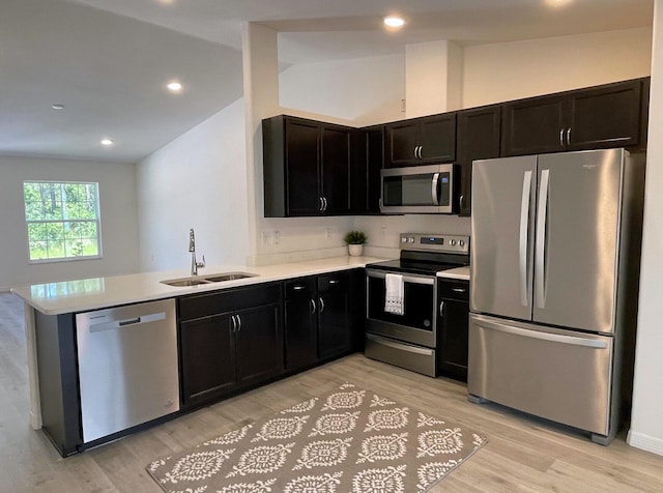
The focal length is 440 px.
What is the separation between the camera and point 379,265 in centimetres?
399

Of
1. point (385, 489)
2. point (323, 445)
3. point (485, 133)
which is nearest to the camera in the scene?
point (385, 489)

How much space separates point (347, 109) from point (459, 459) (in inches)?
149

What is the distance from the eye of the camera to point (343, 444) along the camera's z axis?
2648mm

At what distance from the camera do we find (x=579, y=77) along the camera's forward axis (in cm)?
348

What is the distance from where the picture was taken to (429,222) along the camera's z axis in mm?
4312

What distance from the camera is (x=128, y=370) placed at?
2.70m

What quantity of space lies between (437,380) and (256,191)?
2.27 metres

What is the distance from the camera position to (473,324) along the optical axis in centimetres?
313

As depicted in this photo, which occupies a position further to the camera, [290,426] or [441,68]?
[441,68]

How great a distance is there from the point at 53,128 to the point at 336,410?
236 inches

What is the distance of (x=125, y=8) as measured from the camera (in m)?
3.62

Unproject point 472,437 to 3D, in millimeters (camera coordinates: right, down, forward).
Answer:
(875, 1183, 2709)

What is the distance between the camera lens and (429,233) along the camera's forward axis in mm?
4293

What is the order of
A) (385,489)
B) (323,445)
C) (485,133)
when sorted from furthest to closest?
(485,133) → (323,445) → (385,489)

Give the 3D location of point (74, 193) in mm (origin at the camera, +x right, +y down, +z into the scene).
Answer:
(-5118, -1061, 8703)

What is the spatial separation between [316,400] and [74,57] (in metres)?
4.11

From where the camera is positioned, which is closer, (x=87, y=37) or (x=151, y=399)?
(x=151, y=399)

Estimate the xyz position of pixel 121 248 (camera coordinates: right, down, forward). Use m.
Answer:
(-4.48, 0.03, 9.34)

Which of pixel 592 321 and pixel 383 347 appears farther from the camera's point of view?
pixel 383 347

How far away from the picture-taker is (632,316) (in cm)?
299

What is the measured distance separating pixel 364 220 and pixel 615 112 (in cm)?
258

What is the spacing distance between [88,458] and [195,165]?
5.84m
